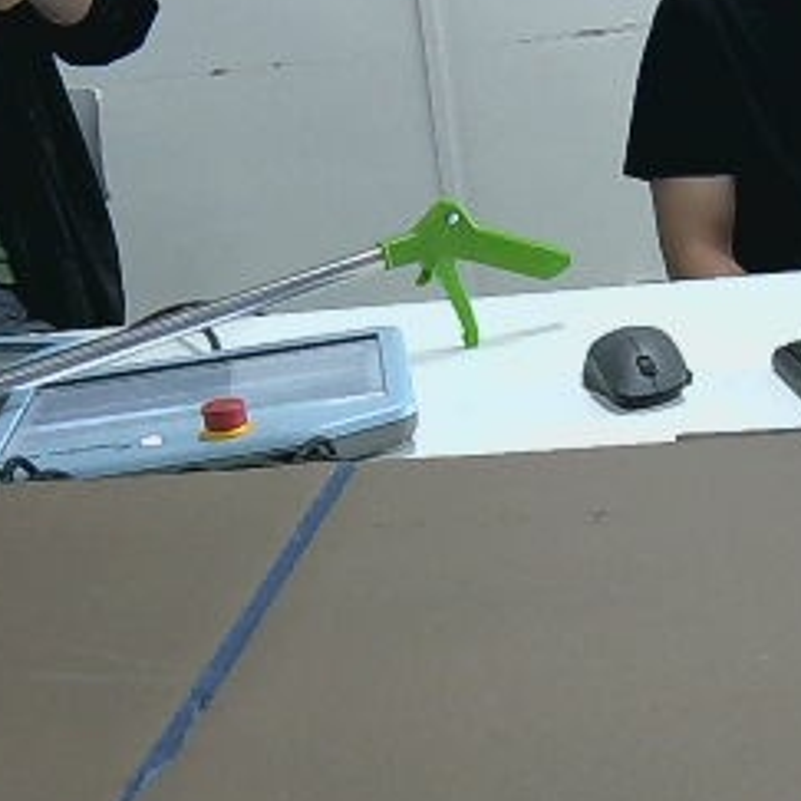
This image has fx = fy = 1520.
Want the mouse closer to the image centre? Push it from which side, right or left? right
With the gripper at the image centre, which of its sides is more likely to bump the mouse, left or right? right
